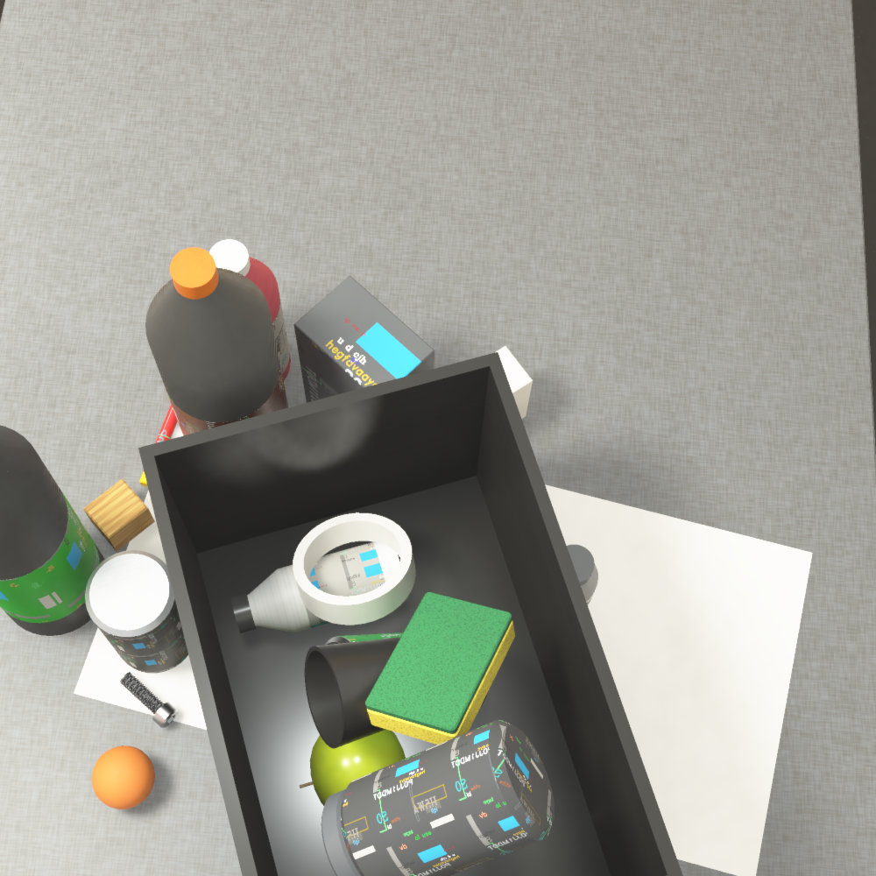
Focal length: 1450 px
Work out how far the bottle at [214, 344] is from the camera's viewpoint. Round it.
99 centimetres

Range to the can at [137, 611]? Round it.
105 centimetres

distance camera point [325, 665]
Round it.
102 centimetres

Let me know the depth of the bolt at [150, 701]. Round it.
114 centimetres

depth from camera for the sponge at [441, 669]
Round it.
97 centimetres

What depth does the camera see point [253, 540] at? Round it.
120 centimetres

